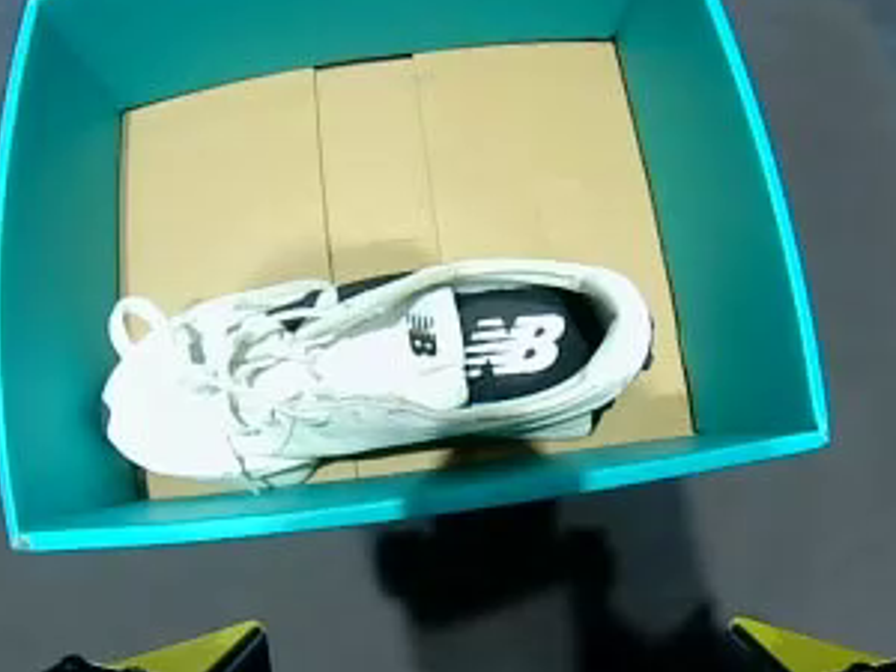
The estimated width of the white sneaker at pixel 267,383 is 2.9 inches.
